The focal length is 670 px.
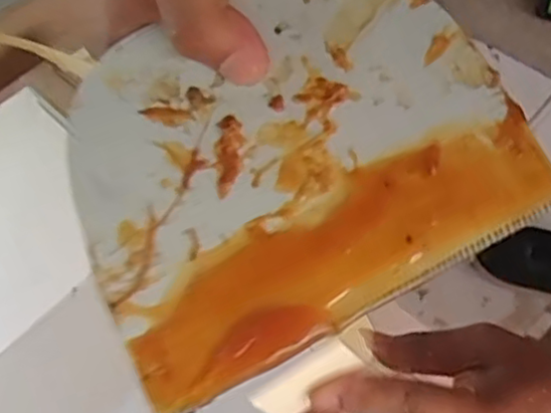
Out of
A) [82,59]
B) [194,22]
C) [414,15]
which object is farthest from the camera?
[82,59]

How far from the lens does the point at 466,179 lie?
217 millimetres

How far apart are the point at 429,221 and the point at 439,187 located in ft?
0.038

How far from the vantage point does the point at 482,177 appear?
21.7 centimetres

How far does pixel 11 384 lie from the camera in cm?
104.3

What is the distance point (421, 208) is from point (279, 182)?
0.155ft

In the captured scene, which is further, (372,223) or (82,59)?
(82,59)

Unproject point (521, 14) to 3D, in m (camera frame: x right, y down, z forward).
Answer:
(0.494, -0.385, 1.296)

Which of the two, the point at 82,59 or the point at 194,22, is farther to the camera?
the point at 82,59

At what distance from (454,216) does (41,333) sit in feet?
3.178

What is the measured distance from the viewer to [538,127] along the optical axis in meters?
1.156

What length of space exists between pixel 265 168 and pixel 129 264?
5.4 cm

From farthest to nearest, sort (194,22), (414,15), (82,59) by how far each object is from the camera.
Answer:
(82,59)
(414,15)
(194,22)

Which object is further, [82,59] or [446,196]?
[82,59]

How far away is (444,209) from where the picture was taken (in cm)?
21.6

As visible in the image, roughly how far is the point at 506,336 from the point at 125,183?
20.0cm

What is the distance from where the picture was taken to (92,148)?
22.4cm

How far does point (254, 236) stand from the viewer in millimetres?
219

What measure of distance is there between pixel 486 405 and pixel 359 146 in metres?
0.145

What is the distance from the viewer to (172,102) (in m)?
0.227

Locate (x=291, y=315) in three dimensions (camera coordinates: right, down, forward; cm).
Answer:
(0.5, 3.4, 21.4)

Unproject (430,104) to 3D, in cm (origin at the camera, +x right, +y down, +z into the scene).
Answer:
(5.3, -3.5, 22.2)

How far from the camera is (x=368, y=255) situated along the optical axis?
216 mm
